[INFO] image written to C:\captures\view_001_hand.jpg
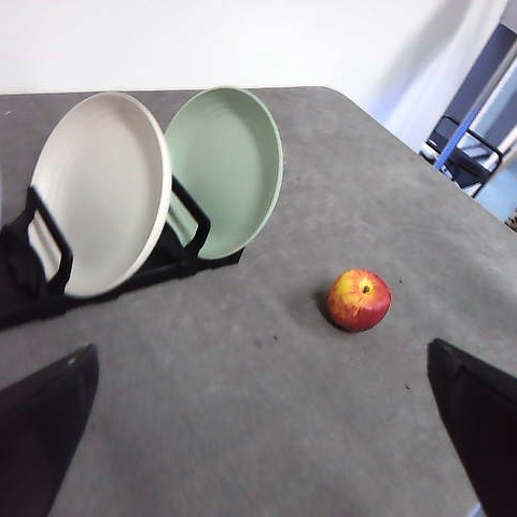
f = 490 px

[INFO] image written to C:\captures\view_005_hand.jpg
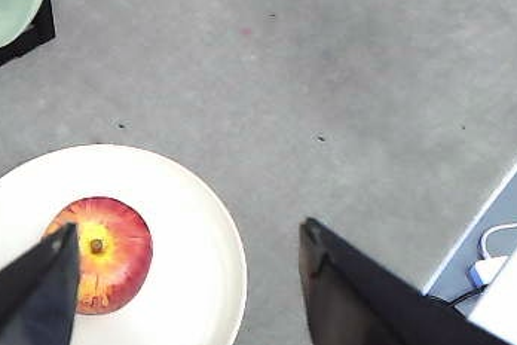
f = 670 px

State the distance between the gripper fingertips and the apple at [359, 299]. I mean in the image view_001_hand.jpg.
447 millimeters
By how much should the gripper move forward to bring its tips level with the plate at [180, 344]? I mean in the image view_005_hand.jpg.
242 millimeters
